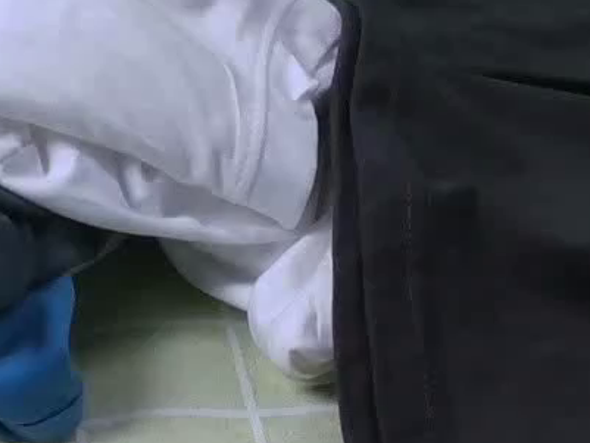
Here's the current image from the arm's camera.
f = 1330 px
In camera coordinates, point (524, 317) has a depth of 394 millimetres.
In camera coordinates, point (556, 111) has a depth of 483 millimetres.
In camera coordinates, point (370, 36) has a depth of 425 millimetres.
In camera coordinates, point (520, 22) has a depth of 570 millimetres.
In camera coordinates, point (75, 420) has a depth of 342 millimetres.
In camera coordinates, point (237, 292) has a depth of 380 millimetres.
